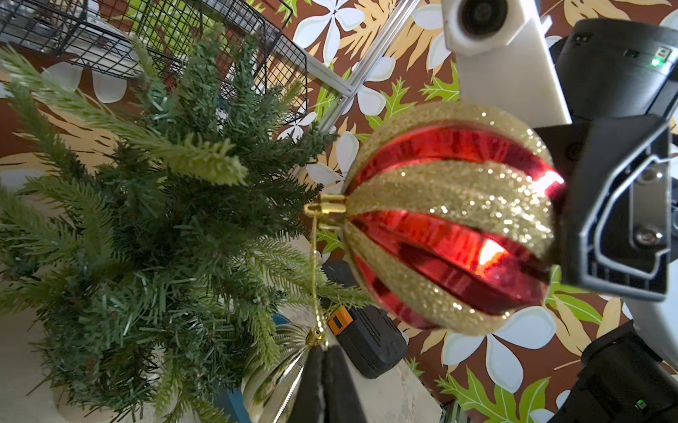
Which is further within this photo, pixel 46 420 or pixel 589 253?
pixel 46 420

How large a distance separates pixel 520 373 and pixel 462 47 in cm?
80.5

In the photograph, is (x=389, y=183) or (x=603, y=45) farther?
(x=603, y=45)

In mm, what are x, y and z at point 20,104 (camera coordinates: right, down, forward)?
(-206, -65, 182)

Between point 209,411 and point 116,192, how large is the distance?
0.161 metres

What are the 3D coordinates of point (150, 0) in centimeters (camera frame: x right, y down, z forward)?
(-25.1, -26.3, 37.6)

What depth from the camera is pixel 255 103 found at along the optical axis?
0.752ft

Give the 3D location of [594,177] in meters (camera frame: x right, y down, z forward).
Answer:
(0.077, -0.010, 0.095)

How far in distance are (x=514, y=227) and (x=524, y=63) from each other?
0.102 m

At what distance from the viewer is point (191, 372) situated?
0.623 ft

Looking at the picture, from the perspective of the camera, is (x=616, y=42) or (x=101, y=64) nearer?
(x=616, y=42)

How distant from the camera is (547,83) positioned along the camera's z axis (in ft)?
0.470

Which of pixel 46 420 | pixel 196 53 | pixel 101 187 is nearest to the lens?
pixel 196 53

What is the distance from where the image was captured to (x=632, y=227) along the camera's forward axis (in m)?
0.117

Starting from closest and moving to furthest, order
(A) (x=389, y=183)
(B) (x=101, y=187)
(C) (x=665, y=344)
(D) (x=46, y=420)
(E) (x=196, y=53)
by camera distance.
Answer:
1. (A) (x=389, y=183)
2. (E) (x=196, y=53)
3. (B) (x=101, y=187)
4. (C) (x=665, y=344)
5. (D) (x=46, y=420)

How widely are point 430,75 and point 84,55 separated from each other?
737 mm

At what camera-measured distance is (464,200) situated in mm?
80

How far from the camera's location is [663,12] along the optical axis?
1.925 ft

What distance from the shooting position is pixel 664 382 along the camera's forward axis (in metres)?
0.347

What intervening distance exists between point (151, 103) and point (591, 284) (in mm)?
214

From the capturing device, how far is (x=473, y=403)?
792mm

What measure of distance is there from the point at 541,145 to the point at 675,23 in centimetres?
81.2

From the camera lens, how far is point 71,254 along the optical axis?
195 mm
